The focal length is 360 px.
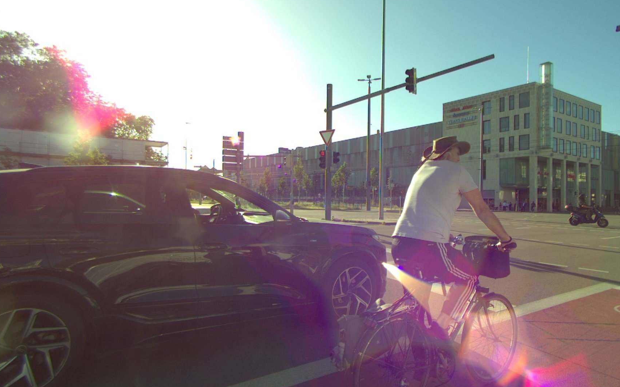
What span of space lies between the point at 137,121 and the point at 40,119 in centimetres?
2560

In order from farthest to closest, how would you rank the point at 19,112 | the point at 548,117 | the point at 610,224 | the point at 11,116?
the point at 548,117, the point at 19,112, the point at 11,116, the point at 610,224

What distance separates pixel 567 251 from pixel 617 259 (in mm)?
1140

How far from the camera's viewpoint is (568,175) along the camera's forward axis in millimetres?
67362

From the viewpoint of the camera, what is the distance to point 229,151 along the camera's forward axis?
108 feet

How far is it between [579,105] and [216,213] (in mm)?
85942

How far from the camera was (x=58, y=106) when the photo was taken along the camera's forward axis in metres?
49.6

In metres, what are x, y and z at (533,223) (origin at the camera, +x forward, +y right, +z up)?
(18.88, 11.84, -1.51)

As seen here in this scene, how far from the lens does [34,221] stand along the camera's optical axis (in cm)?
252

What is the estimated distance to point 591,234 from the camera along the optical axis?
45.4ft

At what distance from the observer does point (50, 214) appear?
2677 mm

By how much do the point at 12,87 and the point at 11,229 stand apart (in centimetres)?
5688

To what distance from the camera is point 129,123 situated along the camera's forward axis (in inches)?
2546

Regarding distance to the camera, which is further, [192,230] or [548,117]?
[548,117]

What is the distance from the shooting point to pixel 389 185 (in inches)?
95.2

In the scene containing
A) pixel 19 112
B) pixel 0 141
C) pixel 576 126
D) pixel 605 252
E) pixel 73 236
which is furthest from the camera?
pixel 576 126

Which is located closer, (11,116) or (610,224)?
(610,224)

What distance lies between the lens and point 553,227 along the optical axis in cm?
1635

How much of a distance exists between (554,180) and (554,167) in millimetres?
2614

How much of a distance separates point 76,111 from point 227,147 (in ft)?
120

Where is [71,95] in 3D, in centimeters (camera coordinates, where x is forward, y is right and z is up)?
(4755, -3180, 1253)

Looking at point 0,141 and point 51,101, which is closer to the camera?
point 0,141

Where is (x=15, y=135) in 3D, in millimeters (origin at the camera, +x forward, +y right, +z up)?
(39036, -32169, 6116)
